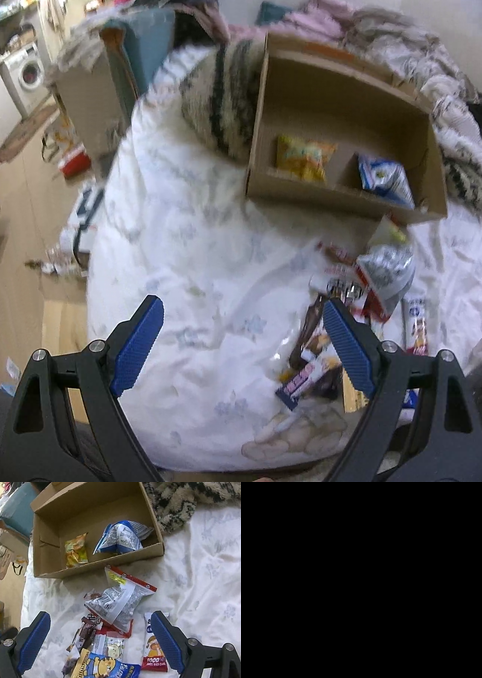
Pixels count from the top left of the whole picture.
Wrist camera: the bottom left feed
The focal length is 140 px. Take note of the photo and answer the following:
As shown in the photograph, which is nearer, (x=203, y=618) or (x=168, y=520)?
(x=203, y=618)

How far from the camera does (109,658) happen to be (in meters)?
0.216

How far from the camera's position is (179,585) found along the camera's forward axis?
0.811 feet

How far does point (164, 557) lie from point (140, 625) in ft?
0.470

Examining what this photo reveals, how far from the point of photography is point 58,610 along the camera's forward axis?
0.334 meters

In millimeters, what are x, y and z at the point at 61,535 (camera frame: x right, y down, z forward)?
(-179, -135, 396)

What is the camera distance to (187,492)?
10.04 inches

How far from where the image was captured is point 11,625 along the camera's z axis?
1.133 m

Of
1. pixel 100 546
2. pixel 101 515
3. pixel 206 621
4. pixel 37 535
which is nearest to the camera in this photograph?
pixel 206 621

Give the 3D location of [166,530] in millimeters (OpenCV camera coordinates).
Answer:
(105, -107, 295)

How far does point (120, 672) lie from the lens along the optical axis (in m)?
0.193

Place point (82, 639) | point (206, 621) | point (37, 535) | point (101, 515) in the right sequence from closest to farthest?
point (206, 621)
point (82, 639)
point (37, 535)
point (101, 515)

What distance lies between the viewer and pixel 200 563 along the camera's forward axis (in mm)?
244

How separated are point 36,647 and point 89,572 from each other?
0.896 feet

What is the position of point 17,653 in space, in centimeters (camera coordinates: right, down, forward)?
(-5.4, 4.2, 5.7)

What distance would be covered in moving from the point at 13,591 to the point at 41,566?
4.966ft

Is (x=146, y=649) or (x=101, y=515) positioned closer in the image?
(x=146, y=649)

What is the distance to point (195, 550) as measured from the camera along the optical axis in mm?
253

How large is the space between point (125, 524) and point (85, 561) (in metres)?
0.130

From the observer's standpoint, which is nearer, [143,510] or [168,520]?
[168,520]

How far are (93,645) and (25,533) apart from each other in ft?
2.043

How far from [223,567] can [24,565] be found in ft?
5.228

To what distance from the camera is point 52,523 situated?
37.1 centimetres
